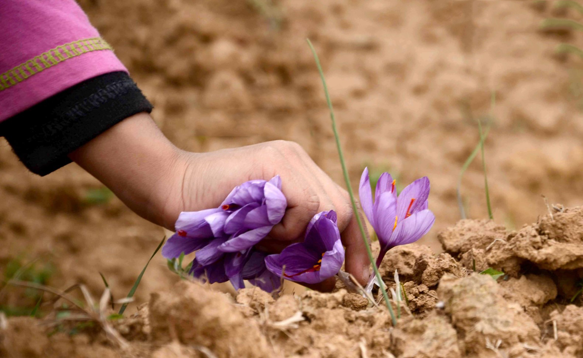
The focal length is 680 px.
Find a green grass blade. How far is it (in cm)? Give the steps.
Location: (347, 185)
Endpoints: (308, 38), (394, 325)
Apparent size = √((394 − 308)² + (325 − 38)²) = 300 px
Physical size ≈ 17.5 cm
Distance from the camera = focal length × physical size / apparent size = 680 × 17.5 / 300 = 39.7 cm
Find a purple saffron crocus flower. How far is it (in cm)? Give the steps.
Location: (396, 211)
Endpoints: (365, 167), (417, 240)
Apparent size = √((417 − 365)² + (240 − 167)²) = 90 px
Physical size ≈ 5.8 cm
Distance from the camera = focal length × physical size / apparent size = 680 × 5.8 / 90 = 43.8 cm
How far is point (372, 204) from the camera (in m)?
0.462
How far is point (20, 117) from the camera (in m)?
0.489
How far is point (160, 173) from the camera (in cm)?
48.4
